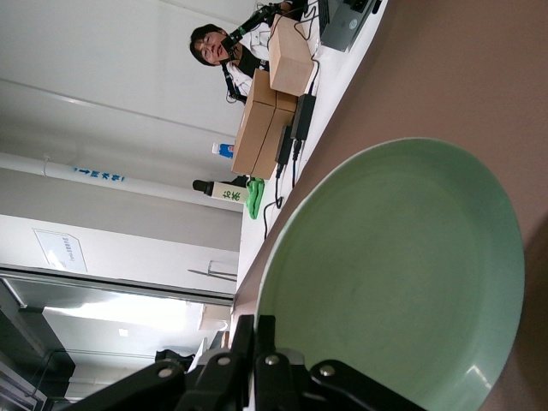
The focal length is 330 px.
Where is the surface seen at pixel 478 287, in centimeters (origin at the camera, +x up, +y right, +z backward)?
(-4.6, 11.8, -19.3)

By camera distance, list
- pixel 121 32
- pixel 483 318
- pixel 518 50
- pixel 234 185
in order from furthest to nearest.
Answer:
1. pixel 121 32
2. pixel 234 185
3. pixel 518 50
4. pixel 483 318

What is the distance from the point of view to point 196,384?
10.4 cm

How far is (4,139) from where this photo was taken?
2.580 m

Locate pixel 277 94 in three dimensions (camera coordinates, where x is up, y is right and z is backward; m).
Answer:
(0.324, 0.003, -0.936)

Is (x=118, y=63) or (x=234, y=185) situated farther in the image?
(x=118, y=63)

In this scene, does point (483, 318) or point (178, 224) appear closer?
point (483, 318)

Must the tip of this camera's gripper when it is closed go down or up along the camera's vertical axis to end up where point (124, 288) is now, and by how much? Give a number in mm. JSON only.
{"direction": "down", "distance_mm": 219}

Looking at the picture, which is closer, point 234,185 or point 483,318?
point 483,318

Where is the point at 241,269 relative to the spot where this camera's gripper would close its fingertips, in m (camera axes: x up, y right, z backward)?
(-0.166, -0.122, -1.095)

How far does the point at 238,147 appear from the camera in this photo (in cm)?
101.6

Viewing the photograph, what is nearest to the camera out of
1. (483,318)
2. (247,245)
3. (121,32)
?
(483,318)

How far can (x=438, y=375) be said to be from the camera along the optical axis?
197mm

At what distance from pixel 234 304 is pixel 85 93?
201.1cm

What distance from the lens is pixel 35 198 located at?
8.143 feet

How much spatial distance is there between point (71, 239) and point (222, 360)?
2918 mm

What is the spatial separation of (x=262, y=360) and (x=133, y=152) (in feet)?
9.427

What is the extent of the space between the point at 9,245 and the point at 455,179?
3281 millimetres

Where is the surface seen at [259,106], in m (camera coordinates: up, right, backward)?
(0.275, -0.045, -0.890)

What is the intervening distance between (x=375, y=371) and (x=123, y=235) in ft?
8.700

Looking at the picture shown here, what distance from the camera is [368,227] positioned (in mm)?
176

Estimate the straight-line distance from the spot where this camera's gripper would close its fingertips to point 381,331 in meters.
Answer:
0.076

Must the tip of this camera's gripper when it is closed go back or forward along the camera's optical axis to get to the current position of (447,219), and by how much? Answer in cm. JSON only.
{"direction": "forward", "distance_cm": 2.1}

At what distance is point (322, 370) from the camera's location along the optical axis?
109 mm

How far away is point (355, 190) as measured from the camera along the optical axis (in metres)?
0.165

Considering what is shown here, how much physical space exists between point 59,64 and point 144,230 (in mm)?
1277

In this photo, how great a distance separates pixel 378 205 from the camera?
173 mm
